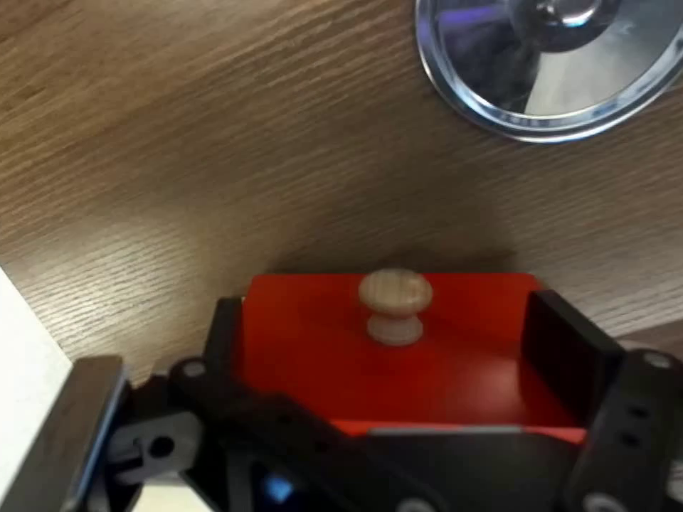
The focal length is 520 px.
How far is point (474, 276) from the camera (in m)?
0.212
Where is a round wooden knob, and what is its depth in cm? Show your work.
Pixel: (394, 289)
Endpoints: (382, 343), (401, 269)
Size in pixels = √((401 − 382)² + (343 − 269)²) = 76 px
Real size ≈ 2.6 cm
Distance = focal length × real size ÷ size in pixels = 520 × 2.6 ÷ 76 = 17.8 cm
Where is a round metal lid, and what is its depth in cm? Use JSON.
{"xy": [546, 68], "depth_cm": 18.0}
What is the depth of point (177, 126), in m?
0.217
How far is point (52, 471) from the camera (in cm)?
8.4
